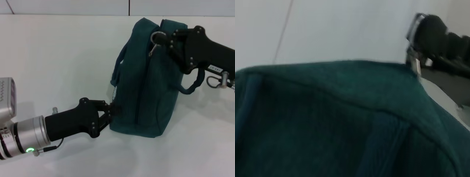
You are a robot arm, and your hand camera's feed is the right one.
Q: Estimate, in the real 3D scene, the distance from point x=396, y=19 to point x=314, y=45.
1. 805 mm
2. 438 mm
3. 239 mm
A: 2. 438 mm
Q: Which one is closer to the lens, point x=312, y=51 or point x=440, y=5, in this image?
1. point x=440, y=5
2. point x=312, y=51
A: 2. point x=312, y=51
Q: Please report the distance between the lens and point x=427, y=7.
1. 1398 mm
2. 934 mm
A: 1. 1398 mm
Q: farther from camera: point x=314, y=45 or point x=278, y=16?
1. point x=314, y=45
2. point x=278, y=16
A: 1. point x=314, y=45
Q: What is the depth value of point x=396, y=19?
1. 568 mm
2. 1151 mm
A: 2. 1151 mm
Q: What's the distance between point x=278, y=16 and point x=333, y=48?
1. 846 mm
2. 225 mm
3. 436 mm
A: 2. 225 mm
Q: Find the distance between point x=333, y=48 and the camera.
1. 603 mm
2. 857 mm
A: 2. 857 mm
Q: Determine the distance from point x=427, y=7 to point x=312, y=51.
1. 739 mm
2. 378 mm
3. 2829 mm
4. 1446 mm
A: 1. 739 mm
